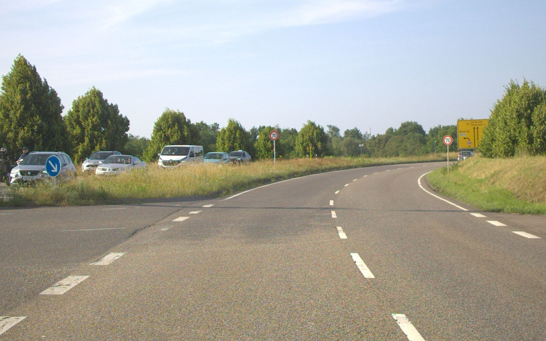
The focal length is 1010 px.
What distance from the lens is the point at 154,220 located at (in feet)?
73.5

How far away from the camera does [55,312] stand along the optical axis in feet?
32.0

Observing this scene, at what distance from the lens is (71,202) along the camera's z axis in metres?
27.6

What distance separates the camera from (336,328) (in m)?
8.93

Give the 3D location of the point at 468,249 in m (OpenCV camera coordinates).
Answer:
(3.17, 1.28, 16.45)

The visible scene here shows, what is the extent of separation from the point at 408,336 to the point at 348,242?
8.94 metres

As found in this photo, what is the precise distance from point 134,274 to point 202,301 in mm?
2348

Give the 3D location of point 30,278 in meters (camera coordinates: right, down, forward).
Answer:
(-2.89, 1.28, 12.09)

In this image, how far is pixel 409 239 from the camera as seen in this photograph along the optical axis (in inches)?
721

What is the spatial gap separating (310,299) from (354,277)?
6.73ft

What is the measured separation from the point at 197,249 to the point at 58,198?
12.6 meters

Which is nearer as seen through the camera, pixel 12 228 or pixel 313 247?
pixel 313 247

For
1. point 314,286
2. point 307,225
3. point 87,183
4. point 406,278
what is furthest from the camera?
point 87,183

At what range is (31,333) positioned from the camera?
8432mm

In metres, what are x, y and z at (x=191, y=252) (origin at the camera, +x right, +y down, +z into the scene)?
(-1.23, 1.23, 15.32)

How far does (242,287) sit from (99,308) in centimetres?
214

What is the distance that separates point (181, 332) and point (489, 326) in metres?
2.75

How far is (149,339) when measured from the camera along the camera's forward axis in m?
8.29

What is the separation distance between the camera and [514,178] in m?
39.1

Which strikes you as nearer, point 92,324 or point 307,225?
point 92,324

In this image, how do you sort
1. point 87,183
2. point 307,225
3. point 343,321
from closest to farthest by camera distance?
point 343,321 < point 307,225 < point 87,183

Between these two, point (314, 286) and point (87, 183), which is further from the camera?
point (87, 183)

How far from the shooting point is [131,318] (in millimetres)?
9363
